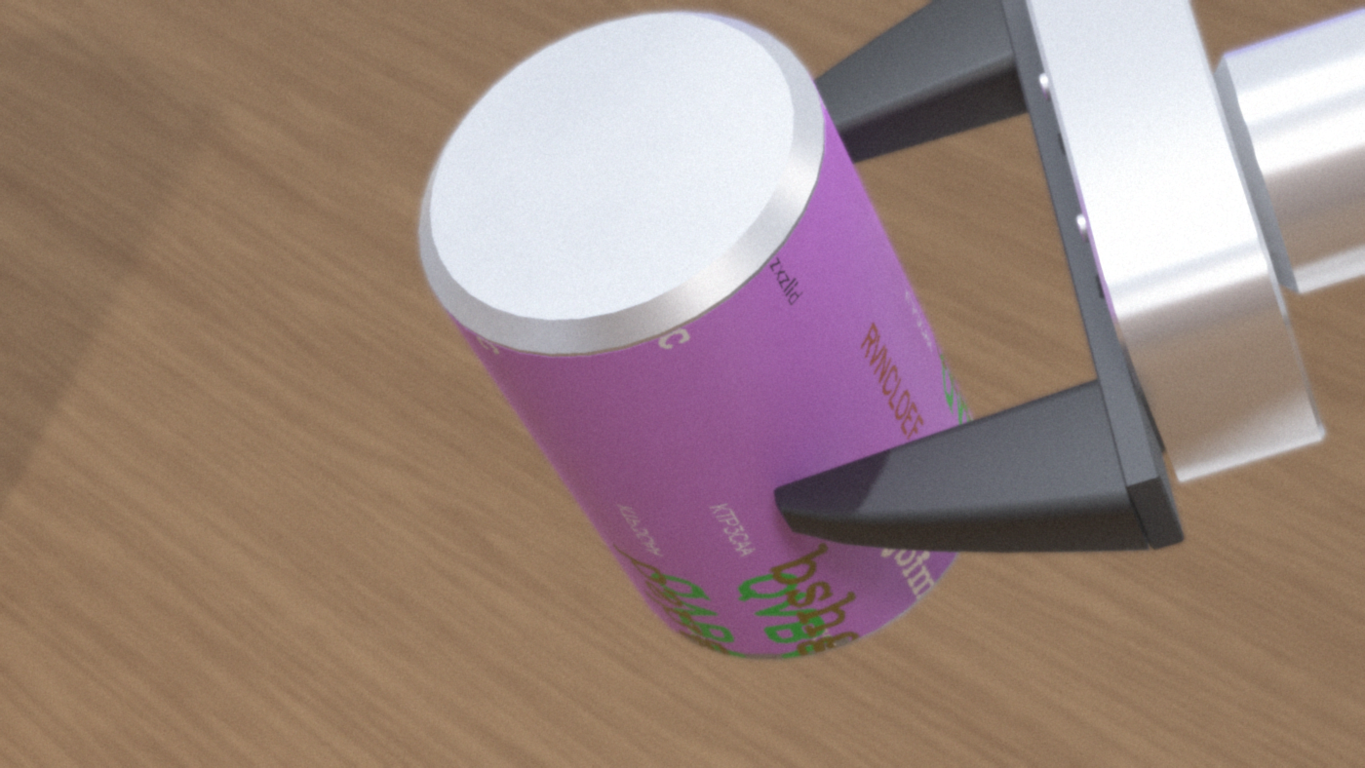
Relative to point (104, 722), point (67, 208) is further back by 0.79 m.
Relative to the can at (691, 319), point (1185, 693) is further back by 1.85 m.
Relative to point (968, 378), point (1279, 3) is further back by 0.98 m.
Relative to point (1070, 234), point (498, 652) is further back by 1.80 m.
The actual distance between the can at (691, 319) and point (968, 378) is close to 2.32 m.
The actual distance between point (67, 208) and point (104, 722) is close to 0.92 m.
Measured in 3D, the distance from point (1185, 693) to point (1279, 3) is 1.65 m.
